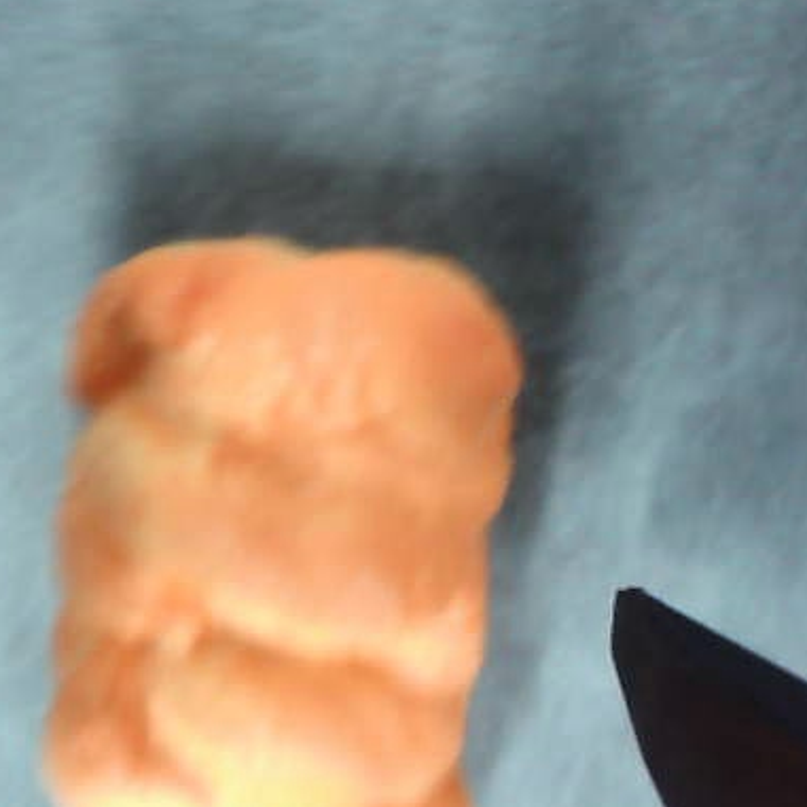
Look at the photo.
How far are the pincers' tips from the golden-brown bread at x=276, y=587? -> 2.1cm.
